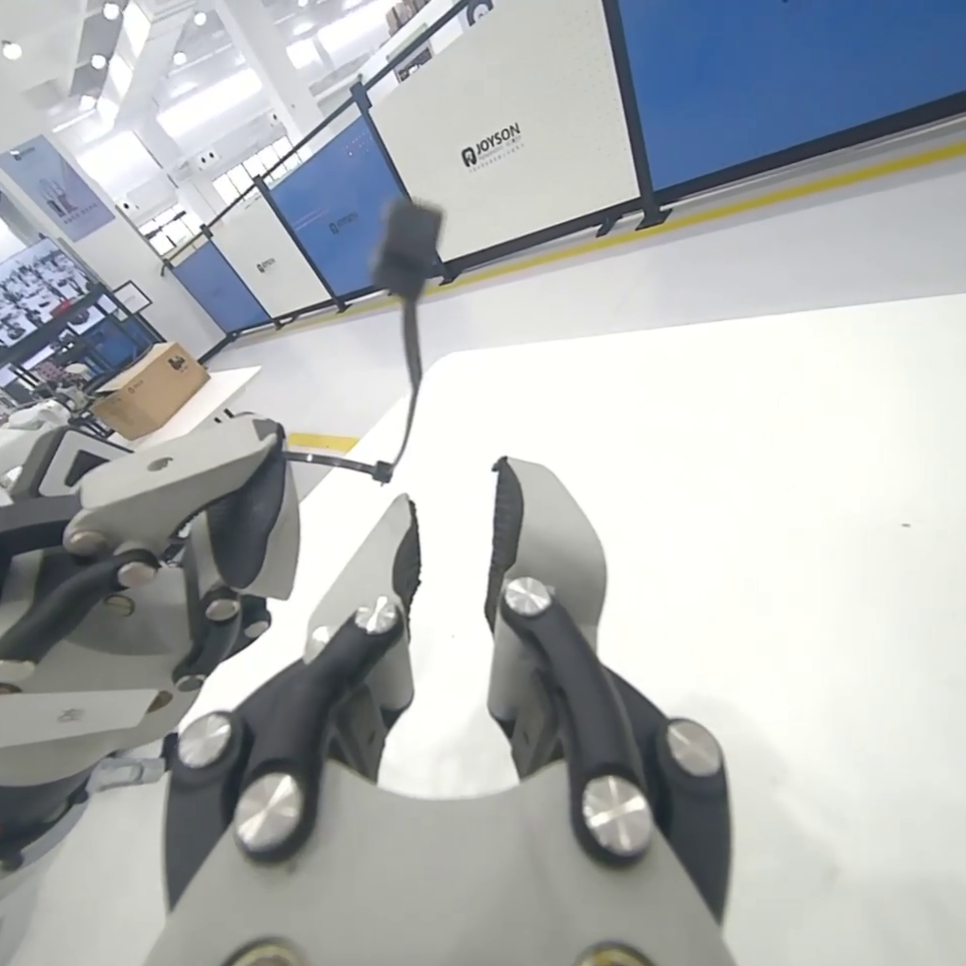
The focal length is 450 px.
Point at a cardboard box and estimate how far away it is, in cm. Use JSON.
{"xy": [137, 401], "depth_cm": 148.0}
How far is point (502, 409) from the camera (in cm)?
51.0
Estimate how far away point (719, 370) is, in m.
0.389
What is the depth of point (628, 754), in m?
0.063
